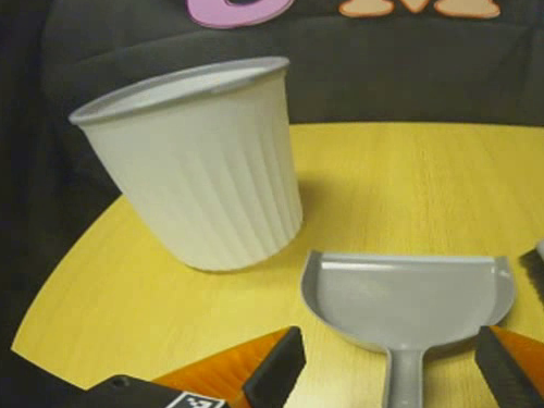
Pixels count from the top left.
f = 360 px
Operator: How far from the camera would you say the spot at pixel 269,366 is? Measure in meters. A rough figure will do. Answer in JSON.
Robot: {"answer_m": 0.11}
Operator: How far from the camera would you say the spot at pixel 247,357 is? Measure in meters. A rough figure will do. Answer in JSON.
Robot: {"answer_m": 0.12}
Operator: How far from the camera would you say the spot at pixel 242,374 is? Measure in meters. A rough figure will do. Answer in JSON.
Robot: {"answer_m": 0.10}
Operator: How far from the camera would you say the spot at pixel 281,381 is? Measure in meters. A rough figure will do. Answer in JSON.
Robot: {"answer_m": 0.12}
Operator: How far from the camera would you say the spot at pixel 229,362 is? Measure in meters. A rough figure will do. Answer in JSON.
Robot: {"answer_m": 0.12}
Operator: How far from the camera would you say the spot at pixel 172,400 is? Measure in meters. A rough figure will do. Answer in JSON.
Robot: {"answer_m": 0.08}
